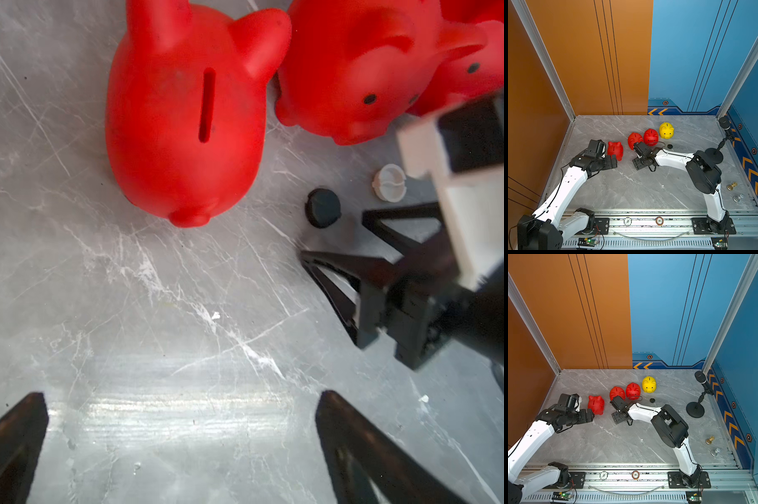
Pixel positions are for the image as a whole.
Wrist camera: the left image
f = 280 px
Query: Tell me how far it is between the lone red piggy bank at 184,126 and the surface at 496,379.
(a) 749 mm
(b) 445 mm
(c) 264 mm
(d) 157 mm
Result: b
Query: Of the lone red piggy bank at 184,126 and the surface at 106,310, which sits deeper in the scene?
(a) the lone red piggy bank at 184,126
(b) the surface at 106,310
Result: b
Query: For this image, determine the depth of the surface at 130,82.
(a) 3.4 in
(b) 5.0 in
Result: b
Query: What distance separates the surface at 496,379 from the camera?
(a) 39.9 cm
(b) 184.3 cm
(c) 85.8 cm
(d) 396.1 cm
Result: a
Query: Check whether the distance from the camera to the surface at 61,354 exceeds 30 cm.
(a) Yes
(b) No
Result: b
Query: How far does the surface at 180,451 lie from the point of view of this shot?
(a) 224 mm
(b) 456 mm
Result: a
